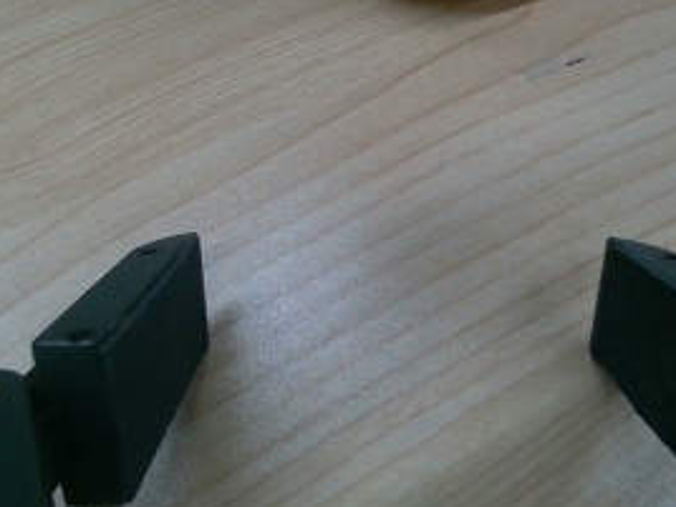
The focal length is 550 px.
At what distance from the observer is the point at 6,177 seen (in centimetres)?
12.4

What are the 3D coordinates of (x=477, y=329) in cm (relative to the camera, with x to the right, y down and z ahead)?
(2.8, 1.5, 10.7)

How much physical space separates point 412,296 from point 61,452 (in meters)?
0.068

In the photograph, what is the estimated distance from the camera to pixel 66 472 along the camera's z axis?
66 mm

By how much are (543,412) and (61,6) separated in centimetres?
15.7

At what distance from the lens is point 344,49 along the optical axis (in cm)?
14.2

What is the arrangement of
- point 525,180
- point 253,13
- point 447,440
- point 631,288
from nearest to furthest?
point 631,288
point 447,440
point 525,180
point 253,13

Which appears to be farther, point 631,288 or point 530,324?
point 530,324

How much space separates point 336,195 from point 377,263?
19mm

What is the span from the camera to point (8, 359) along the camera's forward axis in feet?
0.347

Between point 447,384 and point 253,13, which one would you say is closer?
point 447,384

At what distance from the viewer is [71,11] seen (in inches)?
5.84

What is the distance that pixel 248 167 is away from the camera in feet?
0.411

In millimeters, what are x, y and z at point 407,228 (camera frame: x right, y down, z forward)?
(15, -5, 118)

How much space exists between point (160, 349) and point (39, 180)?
2.78 inches

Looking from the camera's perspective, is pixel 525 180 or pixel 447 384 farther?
pixel 525 180

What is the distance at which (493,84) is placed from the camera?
13.6 cm

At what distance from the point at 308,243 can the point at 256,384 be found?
3.1 cm

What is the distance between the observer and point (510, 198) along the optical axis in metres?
0.121

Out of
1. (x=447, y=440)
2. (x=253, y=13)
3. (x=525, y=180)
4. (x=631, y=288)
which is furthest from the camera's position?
(x=253, y=13)

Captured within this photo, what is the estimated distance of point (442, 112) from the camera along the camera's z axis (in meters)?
0.132

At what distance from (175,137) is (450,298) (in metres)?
0.074

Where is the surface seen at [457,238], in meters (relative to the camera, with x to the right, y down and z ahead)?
(0.026, -0.003, 0.117)
